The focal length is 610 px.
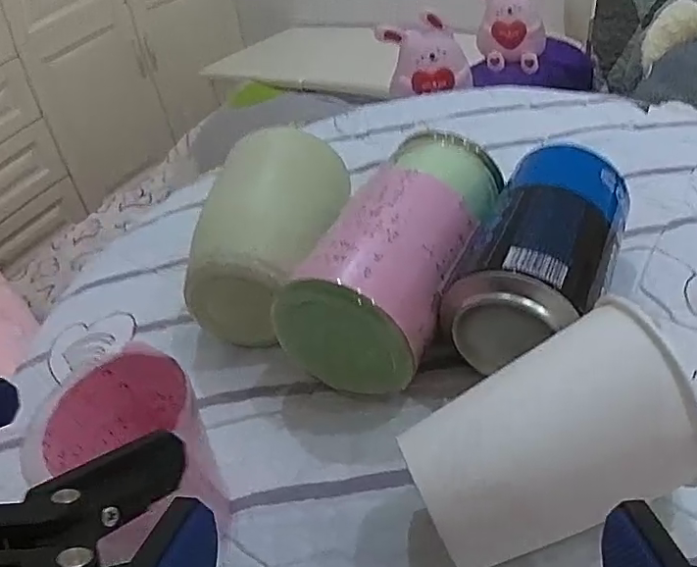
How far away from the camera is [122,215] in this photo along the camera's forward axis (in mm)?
1438

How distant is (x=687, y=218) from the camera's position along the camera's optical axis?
12.27 inches

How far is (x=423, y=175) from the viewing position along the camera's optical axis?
0.920 ft

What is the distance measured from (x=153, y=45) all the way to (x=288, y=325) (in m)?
1.889

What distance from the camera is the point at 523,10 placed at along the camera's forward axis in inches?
34.41

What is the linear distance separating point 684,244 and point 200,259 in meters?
0.253

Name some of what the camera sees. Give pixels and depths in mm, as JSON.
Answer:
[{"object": "white paper cup", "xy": [556, 436], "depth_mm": 162}]

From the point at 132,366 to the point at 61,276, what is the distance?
1.231 m

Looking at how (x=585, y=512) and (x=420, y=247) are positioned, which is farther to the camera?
(x=420, y=247)

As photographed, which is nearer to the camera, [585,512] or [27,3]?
[585,512]

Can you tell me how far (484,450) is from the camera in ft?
0.546

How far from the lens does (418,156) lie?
0.300m

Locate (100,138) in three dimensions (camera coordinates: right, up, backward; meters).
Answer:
(-0.810, 0.483, -1.826)

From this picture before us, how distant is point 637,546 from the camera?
3.54 inches

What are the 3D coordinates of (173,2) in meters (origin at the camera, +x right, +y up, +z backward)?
(-0.601, 0.950, -1.827)

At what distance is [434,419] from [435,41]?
0.674 metres

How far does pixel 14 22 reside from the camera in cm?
148.0

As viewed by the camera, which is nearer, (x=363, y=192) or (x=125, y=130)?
(x=363, y=192)
